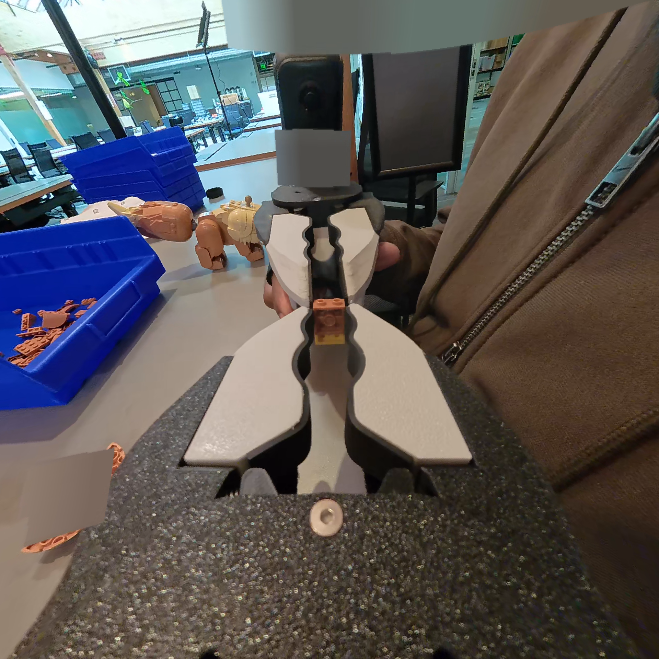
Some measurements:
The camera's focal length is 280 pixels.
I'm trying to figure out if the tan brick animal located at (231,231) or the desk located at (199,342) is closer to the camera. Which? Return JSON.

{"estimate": "desk"}

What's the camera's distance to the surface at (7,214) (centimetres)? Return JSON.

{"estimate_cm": 177.1}

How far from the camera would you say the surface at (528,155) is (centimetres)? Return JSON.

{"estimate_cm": 15.8}

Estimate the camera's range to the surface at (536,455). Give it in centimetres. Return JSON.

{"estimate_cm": 11.5}

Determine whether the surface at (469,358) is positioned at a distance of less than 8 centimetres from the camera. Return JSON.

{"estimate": false}

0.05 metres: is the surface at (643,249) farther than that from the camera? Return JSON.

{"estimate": true}

